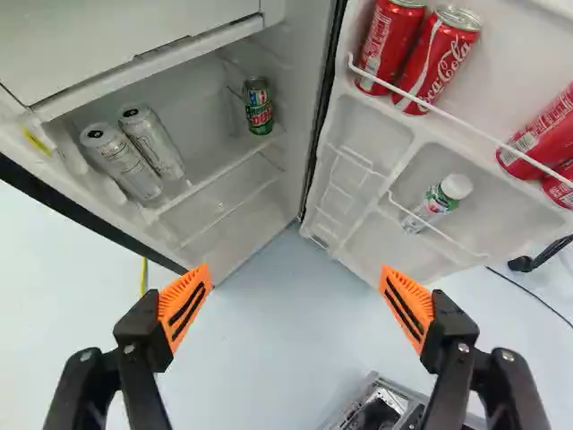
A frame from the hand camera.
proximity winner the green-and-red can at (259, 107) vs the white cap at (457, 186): The white cap
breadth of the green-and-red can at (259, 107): 64 millimeters
